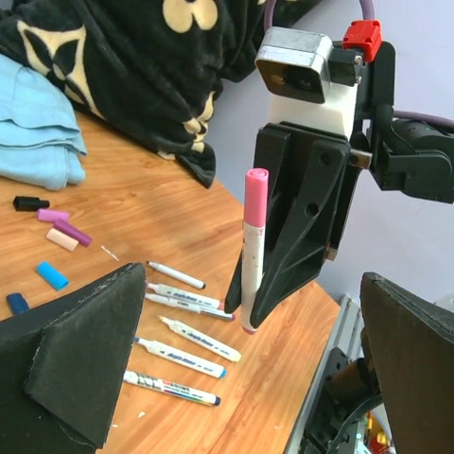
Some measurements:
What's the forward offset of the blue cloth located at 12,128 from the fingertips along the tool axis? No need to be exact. Approx. 0.27 m.
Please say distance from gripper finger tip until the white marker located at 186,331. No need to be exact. 0.29 m from the fingertips.
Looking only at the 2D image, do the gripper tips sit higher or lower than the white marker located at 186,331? In the 2D image, the gripper tips appear higher than the white marker located at 186,331.
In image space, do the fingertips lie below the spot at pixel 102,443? No.
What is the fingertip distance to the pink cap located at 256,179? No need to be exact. My estimate: 0.06 m.
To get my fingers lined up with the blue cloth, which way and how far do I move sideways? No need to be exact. It's 0.28 m to the left.
